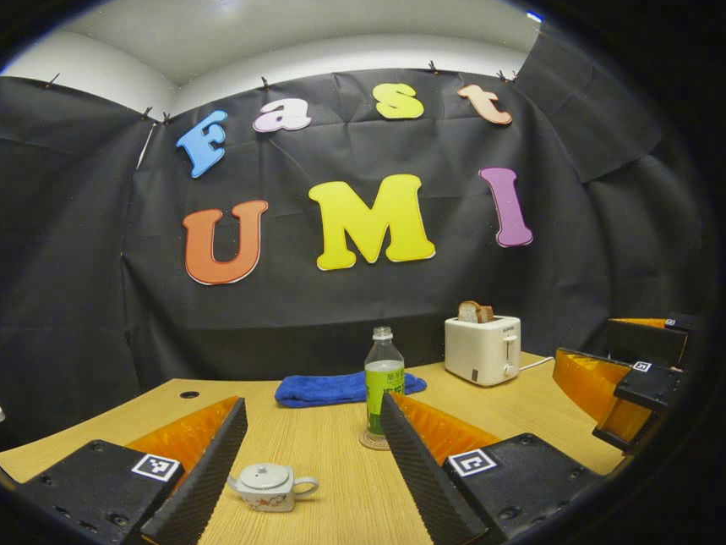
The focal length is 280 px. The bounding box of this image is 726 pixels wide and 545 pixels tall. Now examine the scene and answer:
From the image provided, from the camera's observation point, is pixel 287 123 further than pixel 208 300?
Yes

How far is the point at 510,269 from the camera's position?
0.727 meters

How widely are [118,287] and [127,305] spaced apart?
0.258 feet

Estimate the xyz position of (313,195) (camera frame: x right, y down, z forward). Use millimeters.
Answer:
(-142, -267, 775)

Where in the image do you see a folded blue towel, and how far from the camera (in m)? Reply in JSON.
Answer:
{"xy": [335, 388], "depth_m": 0.558}

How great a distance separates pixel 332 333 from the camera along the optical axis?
27.63 inches

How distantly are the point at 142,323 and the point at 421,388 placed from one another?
88.7 centimetres

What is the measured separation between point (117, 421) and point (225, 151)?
1.023m

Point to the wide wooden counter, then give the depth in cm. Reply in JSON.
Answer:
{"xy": [309, 452], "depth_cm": 31.5}

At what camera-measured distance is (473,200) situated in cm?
75.0

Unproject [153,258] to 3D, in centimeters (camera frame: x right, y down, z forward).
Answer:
(-68.9, -6.8, 70.2)

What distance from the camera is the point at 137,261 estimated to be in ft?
2.238

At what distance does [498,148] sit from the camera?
0.764 m

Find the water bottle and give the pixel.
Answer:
(384, 382)

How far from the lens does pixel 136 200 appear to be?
2.366 ft

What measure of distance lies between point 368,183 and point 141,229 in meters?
0.801

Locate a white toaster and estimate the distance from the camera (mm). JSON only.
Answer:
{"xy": [483, 349], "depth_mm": 505}

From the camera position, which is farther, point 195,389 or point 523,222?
point 523,222

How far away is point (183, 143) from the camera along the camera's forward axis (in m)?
0.817

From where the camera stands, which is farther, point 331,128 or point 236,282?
point 331,128

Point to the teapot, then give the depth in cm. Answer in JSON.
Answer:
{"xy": [267, 490], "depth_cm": 15.8}

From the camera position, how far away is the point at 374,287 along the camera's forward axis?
28.64 inches
